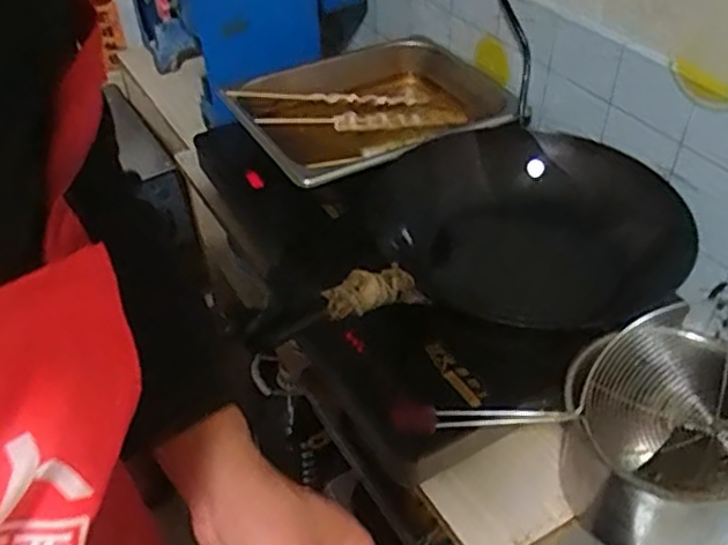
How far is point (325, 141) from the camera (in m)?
0.92
